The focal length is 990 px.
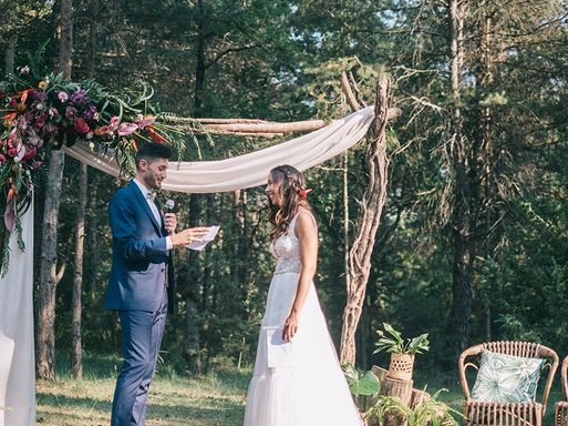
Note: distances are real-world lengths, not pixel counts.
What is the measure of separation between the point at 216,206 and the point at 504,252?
1250 cm

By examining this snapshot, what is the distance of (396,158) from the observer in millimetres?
18879

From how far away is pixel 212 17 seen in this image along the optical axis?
1688 centimetres

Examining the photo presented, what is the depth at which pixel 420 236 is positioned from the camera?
18228 mm

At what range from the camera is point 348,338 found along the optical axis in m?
7.88

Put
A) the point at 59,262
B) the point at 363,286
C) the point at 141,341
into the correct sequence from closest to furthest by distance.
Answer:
the point at 141,341
the point at 363,286
the point at 59,262

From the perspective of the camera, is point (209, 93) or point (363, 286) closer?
point (363, 286)

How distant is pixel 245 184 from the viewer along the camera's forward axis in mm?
7740

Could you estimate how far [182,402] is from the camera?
1214 cm

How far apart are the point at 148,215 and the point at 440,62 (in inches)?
516

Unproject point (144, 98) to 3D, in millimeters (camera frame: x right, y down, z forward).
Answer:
(-1039, -854, 7371)

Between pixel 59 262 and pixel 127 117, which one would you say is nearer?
pixel 127 117

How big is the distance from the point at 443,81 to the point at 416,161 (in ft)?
4.97

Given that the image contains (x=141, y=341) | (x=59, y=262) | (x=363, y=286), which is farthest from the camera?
(x=59, y=262)

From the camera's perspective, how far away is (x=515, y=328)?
12844 mm

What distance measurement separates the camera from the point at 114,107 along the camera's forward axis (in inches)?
286

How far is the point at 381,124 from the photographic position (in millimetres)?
7886

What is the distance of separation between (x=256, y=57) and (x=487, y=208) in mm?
5254

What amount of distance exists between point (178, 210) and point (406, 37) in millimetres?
7558

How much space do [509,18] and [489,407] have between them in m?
11.7

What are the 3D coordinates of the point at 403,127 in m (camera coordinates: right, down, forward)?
(2.03, -1.46, 16.79)

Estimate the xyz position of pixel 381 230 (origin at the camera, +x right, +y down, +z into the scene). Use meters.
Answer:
(2.26, 0.40, 22.88)
